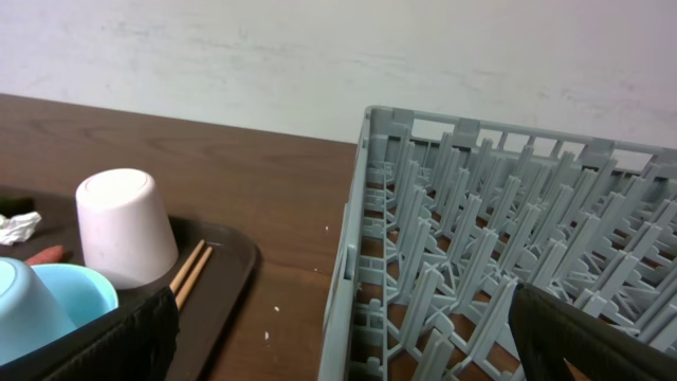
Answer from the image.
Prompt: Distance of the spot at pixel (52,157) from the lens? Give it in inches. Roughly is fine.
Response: About 18 inches

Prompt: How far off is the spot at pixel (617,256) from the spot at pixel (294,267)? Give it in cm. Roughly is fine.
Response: About 31 centimeters

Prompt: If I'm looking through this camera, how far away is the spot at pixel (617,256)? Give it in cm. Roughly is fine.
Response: About 33 centimeters

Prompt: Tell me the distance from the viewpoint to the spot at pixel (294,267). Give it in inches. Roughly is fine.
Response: About 13 inches

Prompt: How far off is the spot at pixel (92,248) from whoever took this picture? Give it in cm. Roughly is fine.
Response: About 27 centimeters

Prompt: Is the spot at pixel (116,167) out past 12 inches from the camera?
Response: Yes

